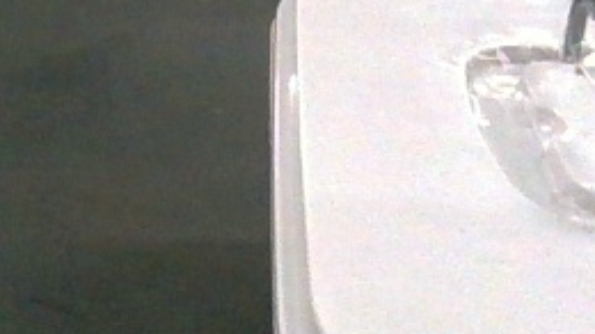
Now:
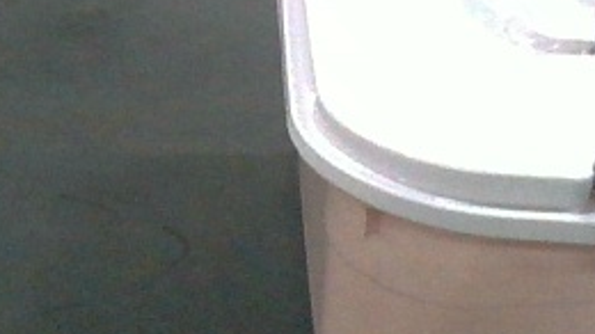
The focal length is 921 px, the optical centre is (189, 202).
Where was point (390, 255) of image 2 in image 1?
out of view
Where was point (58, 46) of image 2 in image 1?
[36, 98]
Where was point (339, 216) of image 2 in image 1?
out of view
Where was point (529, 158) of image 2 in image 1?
out of view
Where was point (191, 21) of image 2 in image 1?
[182, 64]
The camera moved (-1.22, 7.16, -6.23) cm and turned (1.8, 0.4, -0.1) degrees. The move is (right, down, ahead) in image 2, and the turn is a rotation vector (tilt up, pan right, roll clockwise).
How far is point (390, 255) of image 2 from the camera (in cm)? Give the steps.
Same point in image 1: out of view, so can't triangulate
Depth: about 31.0 cm
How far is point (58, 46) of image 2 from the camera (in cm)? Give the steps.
Same point in image 1: (36, 98)
Lens distortion: small
Without the rotation = (36, 98) rotated by (-1.8, -0.4, 0.1) degrees = (30, 127)
Disparity in y = 127 - 46 = 81 px
Pixels from centre = 127 - 202 = -75 px
Depth = (focal length * move down - pixels from centre * move ahead) / disparity = (921 * 7.16 - (-75) * (-6.23)) / 81 = (6594.36 - 467.25) / 81 = 6127.11 / 81 = 75.6 cm
